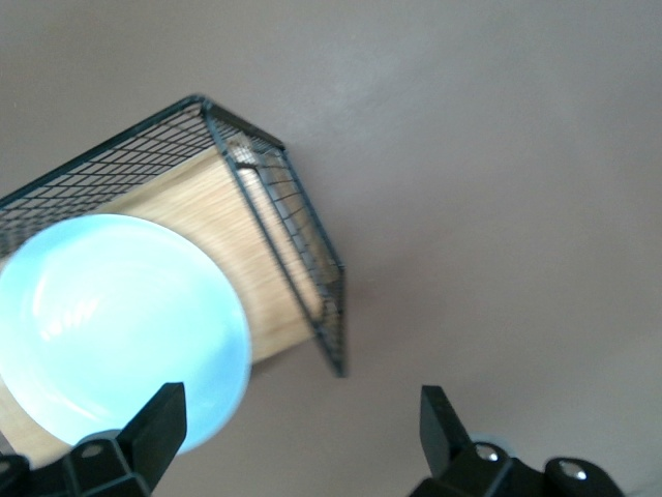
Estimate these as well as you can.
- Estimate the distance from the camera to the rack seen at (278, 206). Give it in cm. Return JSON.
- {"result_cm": 27.1}
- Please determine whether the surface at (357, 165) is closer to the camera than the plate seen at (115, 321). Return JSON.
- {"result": false}
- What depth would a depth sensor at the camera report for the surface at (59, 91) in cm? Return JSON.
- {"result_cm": 42.3}
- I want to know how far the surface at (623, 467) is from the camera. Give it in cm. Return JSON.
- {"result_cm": 47.9}
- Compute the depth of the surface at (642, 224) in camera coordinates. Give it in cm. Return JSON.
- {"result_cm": 42.9}
